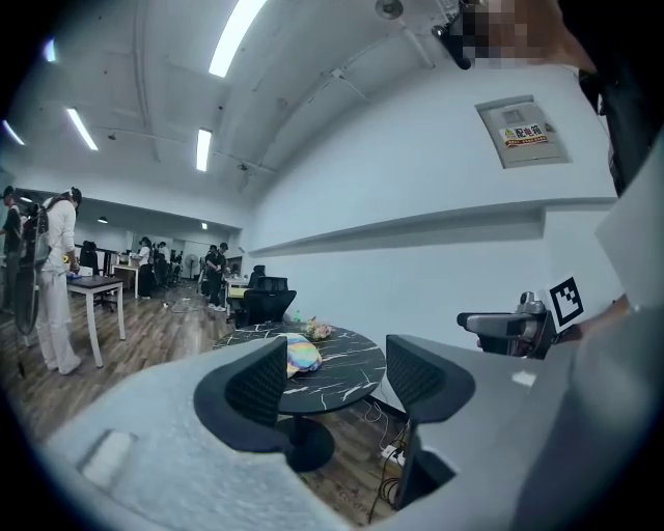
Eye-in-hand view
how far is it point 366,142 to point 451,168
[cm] 87.8 centimeters.
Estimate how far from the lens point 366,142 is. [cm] 128.4 centimeters.
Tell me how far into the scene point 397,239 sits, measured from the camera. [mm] 1117 millimeters.
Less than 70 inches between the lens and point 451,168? Yes.
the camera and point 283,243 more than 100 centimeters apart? Yes.
